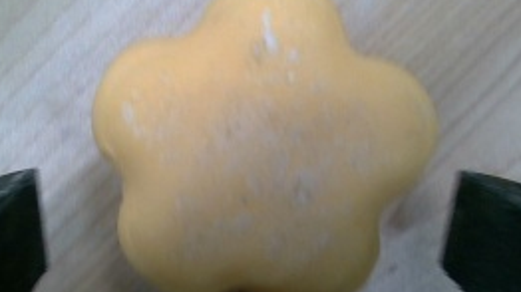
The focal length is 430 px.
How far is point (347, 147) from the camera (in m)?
0.079
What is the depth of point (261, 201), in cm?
8.0
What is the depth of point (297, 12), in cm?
7.2
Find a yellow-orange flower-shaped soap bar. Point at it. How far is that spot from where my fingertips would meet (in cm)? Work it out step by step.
Where the fingertips would meet: pixel (235, 209), depth: about 11.4 cm
Yellow-orange flower-shaped soap bar: pixel (265, 130), depth: about 7.9 cm
Forward = object depth - fingertip depth = 7.9 - 11.4 = -3.5 cm
Right of the fingertips: about 0.3 cm
Down from the fingertips: about -1.7 cm
Straight-line distance = sqrt(forward^2 + right^2 + down^2) = sqrt((-3.5)^2 + 0.3^2 + (-1.7)^2) = 3.9 cm
